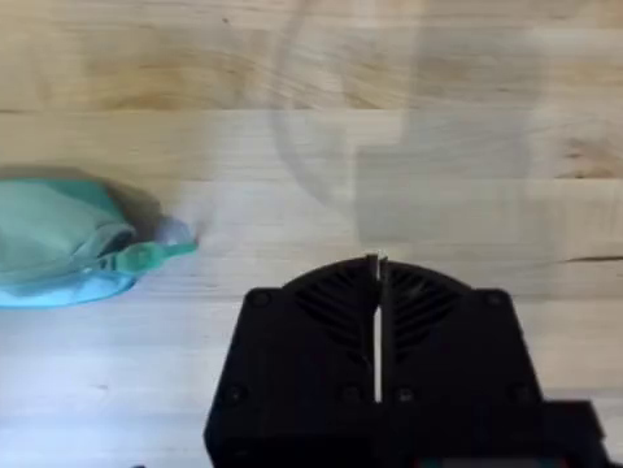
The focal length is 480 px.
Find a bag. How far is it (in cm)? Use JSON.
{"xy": [46, 251], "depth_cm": 25.5}
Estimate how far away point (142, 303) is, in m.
0.344
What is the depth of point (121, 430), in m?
0.384
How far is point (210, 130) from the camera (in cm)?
30.0
